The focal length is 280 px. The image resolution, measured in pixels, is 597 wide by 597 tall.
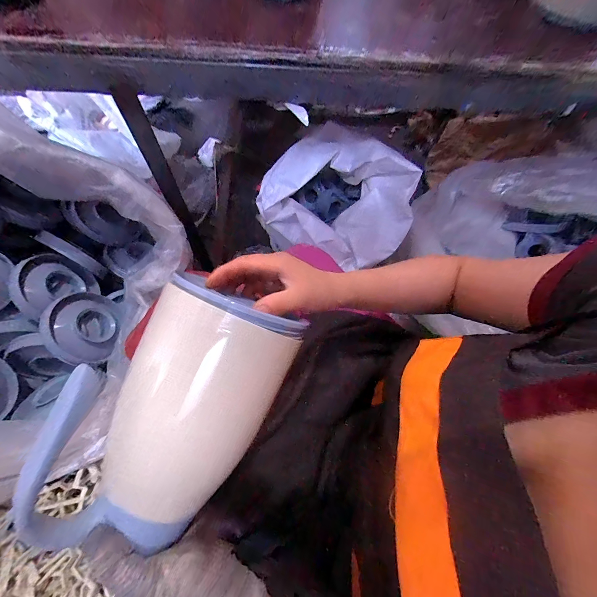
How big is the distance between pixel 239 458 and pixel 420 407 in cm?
18.8

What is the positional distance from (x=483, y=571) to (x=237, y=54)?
1.822 feet

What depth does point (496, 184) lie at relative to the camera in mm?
662

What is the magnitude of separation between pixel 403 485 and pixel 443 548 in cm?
4.8

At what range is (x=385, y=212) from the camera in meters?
0.675

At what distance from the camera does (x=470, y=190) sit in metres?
0.699

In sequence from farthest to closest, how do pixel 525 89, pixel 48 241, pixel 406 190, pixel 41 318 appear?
pixel 406 190 → pixel 48 241 → pixel 41 318 → pixel 525 89

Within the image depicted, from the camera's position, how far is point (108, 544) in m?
0.217

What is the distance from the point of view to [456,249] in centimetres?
87.4

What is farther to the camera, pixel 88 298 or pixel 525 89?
pixel 88 298

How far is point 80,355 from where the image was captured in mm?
496

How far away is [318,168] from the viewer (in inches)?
24.46

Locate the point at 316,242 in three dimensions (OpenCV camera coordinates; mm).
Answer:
(45, -137, 691)

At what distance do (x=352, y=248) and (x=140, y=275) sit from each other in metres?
0.478

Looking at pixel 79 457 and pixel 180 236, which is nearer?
pixel 79 457

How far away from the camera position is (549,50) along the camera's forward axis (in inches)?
19.02

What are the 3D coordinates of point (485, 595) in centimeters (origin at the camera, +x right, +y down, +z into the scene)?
(10.9, 17.3, 16.3)

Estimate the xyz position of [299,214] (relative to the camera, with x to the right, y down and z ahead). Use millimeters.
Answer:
(1, -197, 661)

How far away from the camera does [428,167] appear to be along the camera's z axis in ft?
3.622

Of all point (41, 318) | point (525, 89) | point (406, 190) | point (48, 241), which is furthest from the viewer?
point (406, 190)

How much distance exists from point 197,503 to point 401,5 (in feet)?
2.839

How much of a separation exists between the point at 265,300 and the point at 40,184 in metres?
0.457

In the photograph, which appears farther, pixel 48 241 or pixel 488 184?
pixel 488 184
